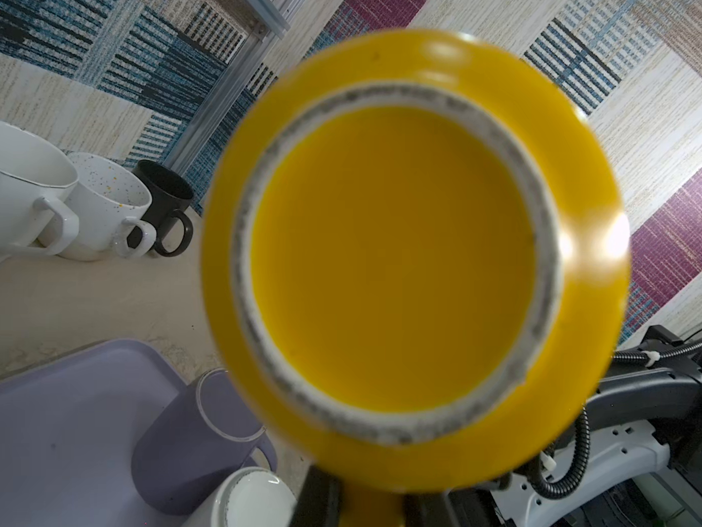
[request] I need to know which of the point at [109, 86] and the purple upside-down mug near [195, 452] is farther from the camera.
[reply] point at [109, 86]
[request] Does the point at [83, 269] sit beyond the 20 centimetres mark from the camera?
[reply] yes
[request] Is the point at [156, 452] farther from the camera than the point at [396, 23]?
[reply] no
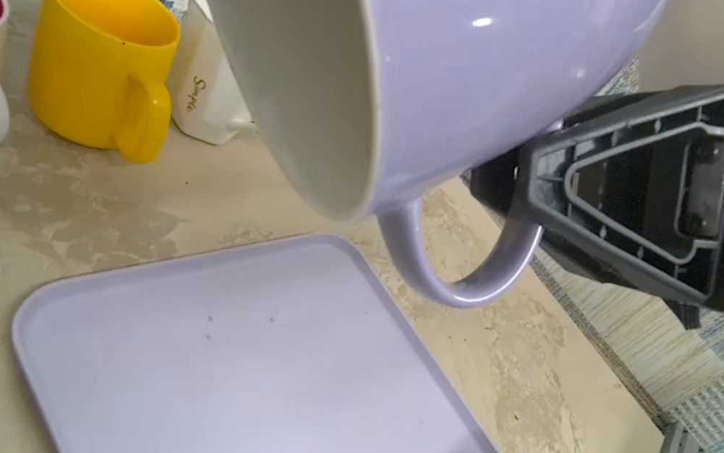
[request] I need to know which of the point at [389, 323] and the point at [90, 329] is farther from the camera.
[reply] point at [389, 323]
[request] Does the point at [251, 211] sit beyond the 20 centimetres mark from the camera?
[reply] yes
[request] Is the point at [1, 319] farther from the camera than the point at [719, 175]?
[reply] yes
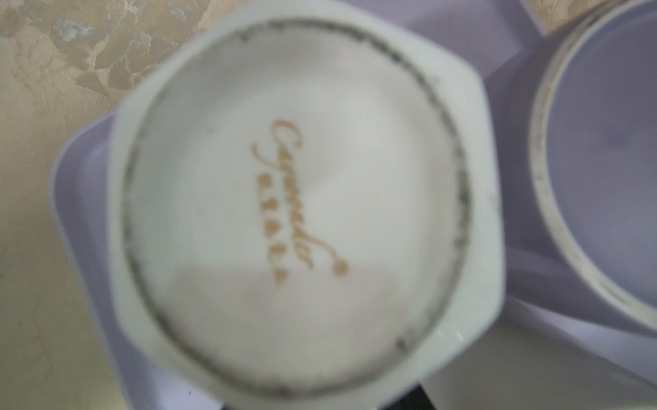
[request] I need to know which of the point at [576, 374] and the point at [154, 51] is farther from the camera.
[reply] point at [154, 51]
[request] Does the point at [515, 14] sit beyond the 25 centimetres mark from the camera?
[reply] no
